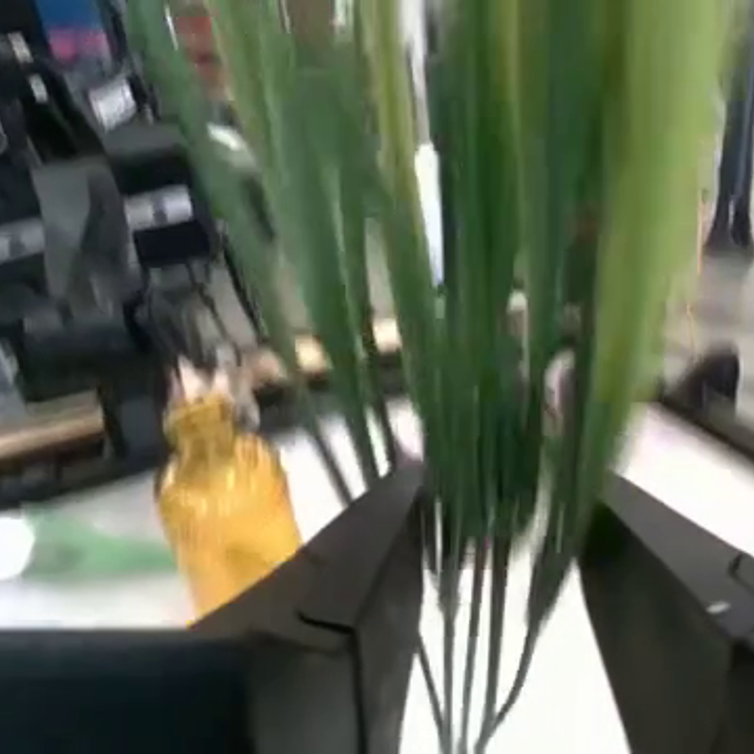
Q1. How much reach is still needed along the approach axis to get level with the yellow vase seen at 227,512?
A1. 7.2 inches

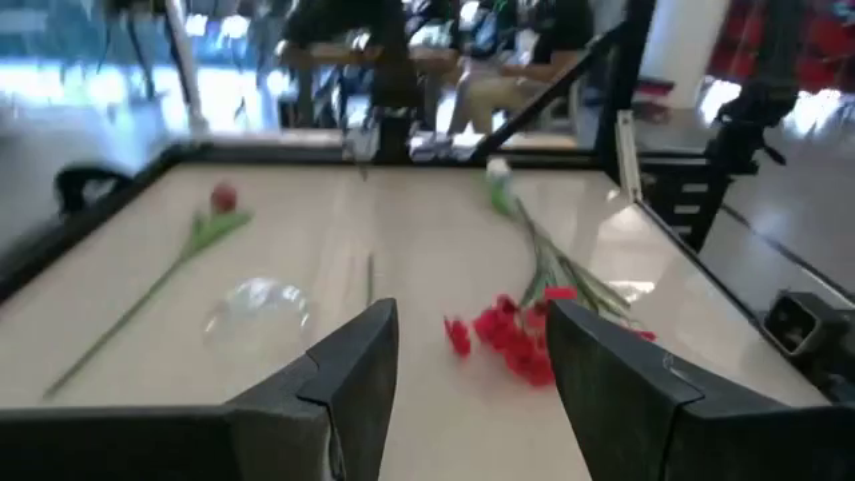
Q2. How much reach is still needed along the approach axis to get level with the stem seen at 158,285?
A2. 12.0 inches

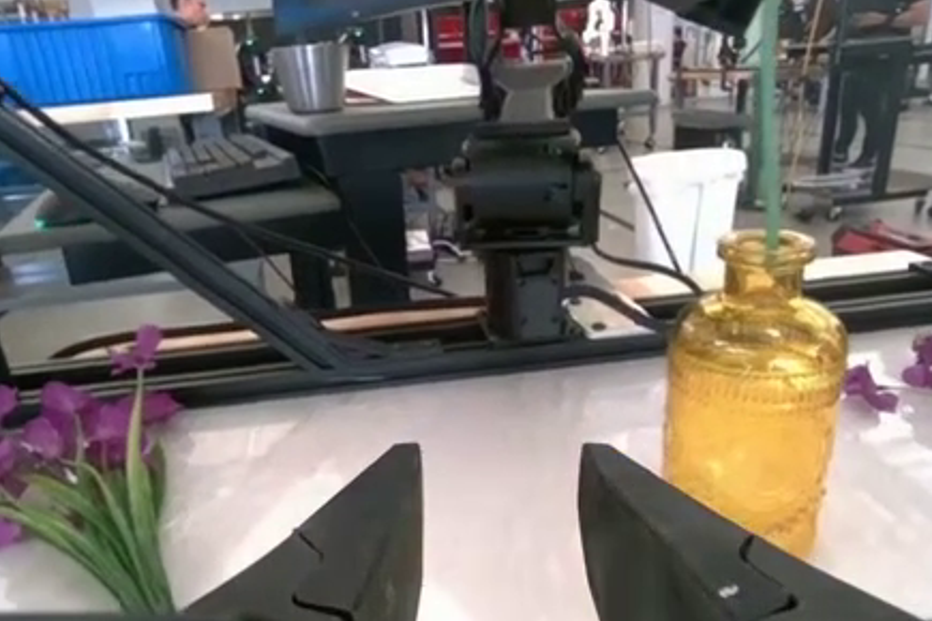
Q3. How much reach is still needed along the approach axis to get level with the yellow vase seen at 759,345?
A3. 5.8 inches

